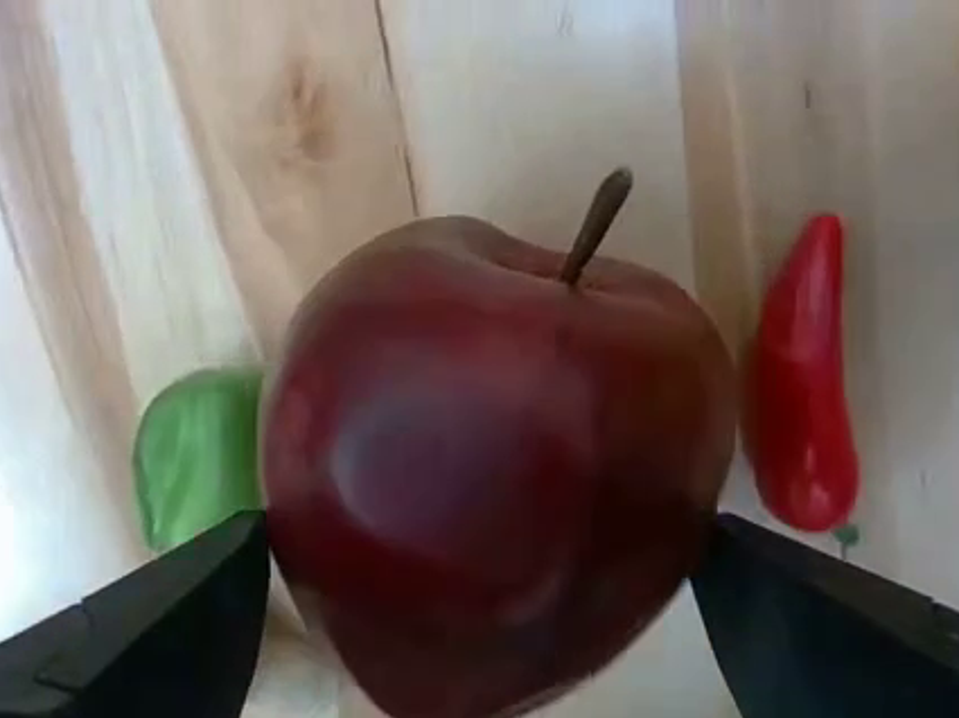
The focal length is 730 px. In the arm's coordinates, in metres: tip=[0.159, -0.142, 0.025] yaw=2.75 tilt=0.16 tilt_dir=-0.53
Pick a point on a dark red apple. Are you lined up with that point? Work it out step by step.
Dark red apple: pixel (493, 452)
Where the gripper would land: (484, 540)
Error right in the image ≈ 0.002 m
Error up in the image ≈ 0.025 m
Image right, in the arm's axes = (cos(yaw), sin(yaw)) = (cos(2.75), sin(2.75)) = (-0.924, 0.382)
Image up, in the arm's axes = (-sin(yaw), cos(yaw)) = (-0.382, -0.924)
Move = error right × image right + error up × image up = 0.002 × (-0.924, 0.382) + 0.025 × (-0.382, -0.924) = (-0.011, -0.022) m
Goal = tip + move = (0.159, -0.142) + (-0.011, -0.022) = (0.148, -0.164) m
Distance to move = √((-0.011)² + (-0.022)²) = 0.025 m
Lined up (within 0.02 m)? 0.025 ≥ 0.02, so no
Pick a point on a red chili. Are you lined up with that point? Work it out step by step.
Red chili: pixel (808, 387)
Where the gripper would land: (484, 540)
Error right in the image ≈ 0.051 m
Error up in the image ≈ 0.019 m
Image right, in the arm's axes = (cos(yaw), sin(yaw)) = (cos(2.75), sin(2.75)) = (-0.924, 0.382)
Image up, in the arm's axes = (-sin(yaw), cos(yaw)) = (-0.382, -0.924)
Move = error right × image right + error up × image up = 0.051 × (-0.924, 0.382) + 0.019 × (-0.382, -0.924) = (-0.054, 0.002) m
Goal = tip + move = (0.159, -0.142) + (-0.054, 0.002) = (0.105, -0.140) m
Distance to move = √((-0.054)² + 0.002²) = 0.054 m
Lined up (within 0.02 m)? 0.054 ≥ 0.02, so no
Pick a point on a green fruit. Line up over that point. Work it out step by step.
Green fruit: pixel (197, 452)
Where the gripper would land: (484, 540)
Error right in the image ≈ -0.052 m
Error up in the image ≈ 0.006 m
Image right, in the arm's axes = (cos(yaw), sin(yaw)) = (cos(2.75), sin(2.75)) = (-0.924, 0.382)
Image up, in the arm's axes = (-sin(yaw), cos(yaw)) = (-0.382, -0.924)
Move = error right × image right + error up × image up = -0.052 × (-0.924, 0.382) + 0.006 × (-0.382, -0.924) = (0.046, -0.025) m
Goal = tip + move = (0.159, -0.142) + (0.046, -0.025) = (0.205, -0.167) m
Distance to move = √(0.046² + (-0.025)²) = 0.052 m
Already lined up (within 0.02 m)? 0.052 ≥ 0.02, so no
